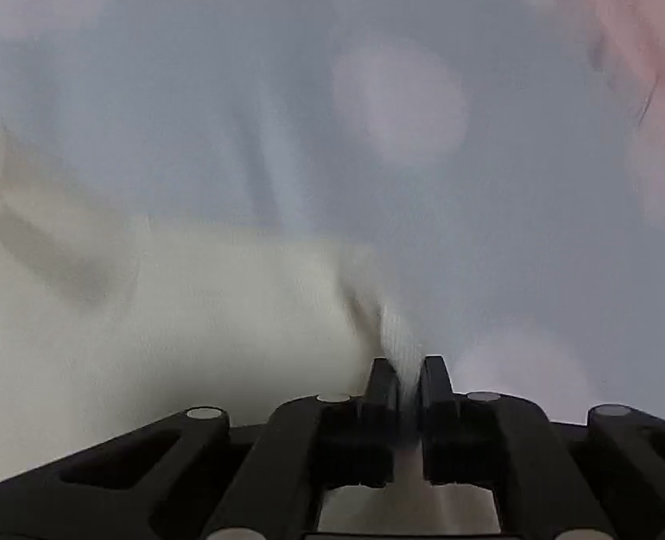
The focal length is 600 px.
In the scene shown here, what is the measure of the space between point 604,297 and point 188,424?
20.7 centimetres

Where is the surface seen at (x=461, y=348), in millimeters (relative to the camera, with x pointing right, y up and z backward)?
(45, -28, -210)

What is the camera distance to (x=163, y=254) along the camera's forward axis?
0.613ft

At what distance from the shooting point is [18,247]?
0.557 feet

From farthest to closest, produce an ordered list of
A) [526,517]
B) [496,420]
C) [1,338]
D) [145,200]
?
[145,200]
[1,338]
[496,420]
[526,517]

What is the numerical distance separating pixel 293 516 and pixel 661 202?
294 mm

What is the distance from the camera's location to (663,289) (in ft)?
0.863

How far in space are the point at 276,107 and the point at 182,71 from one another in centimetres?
3.9

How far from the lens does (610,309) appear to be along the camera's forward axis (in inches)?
9.61

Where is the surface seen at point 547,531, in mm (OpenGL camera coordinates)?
(24, -31, -63)

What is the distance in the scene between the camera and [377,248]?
0.708ft

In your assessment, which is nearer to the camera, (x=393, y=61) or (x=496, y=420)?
(x=496, y=420)

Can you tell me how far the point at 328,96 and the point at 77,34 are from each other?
4.13 inches

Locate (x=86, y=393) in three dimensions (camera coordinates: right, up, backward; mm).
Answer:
(-70, -35, -161)

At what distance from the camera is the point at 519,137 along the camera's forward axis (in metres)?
0.271

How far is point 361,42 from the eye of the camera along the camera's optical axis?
25.9cm

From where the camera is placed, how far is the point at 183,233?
0.630ft

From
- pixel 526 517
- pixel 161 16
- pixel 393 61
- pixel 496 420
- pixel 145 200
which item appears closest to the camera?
pixel 526 517

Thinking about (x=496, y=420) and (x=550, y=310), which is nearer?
(x=496, y=420)

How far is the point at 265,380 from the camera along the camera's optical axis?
7.13 inches

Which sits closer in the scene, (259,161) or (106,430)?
(106,430)

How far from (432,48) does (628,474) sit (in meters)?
0.244

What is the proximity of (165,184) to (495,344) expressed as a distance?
12.9cm
